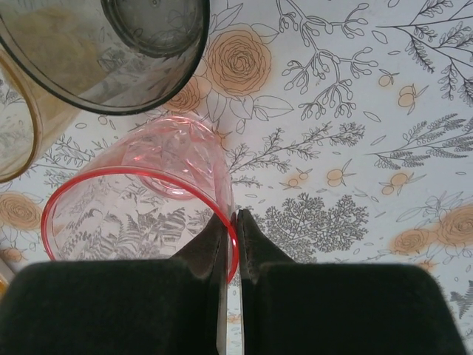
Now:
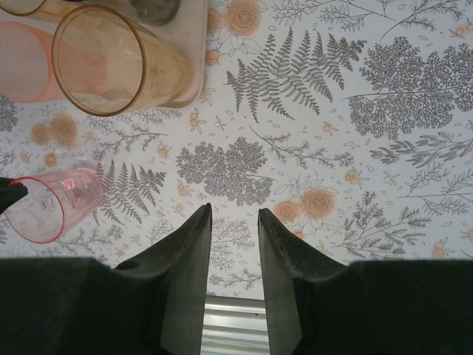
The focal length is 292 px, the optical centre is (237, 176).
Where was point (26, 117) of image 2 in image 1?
out of view
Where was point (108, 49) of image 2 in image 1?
out of view
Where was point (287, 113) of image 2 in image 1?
hidden
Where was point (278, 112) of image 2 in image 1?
hidden
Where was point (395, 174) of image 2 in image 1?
hidden
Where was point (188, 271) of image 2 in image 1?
on the gripper
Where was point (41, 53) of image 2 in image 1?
out of view
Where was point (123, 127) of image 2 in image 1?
out of view
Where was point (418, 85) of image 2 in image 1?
hidden
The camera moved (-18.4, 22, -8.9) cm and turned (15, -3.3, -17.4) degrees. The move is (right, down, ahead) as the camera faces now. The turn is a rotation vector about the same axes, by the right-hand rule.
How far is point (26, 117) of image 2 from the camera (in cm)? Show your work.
In image 1: out of view, so can't triangulate
Depth by eye ≈ 41.9 cm
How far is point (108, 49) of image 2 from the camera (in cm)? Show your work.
In image 1: out of view, so can't triangulate
Depth by eye ≈ 24.5 cm
